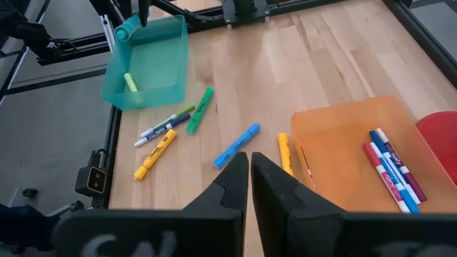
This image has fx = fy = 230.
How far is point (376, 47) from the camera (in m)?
0.542
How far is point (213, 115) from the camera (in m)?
0.521
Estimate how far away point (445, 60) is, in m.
0.477
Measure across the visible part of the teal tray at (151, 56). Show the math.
Real span ≈ 19.6 cm
Opposite edges: (107, 68), (187, 58)
Span in pixels = sqrt((187 - 107)^2 + (68 - 58)^2) = 81 px
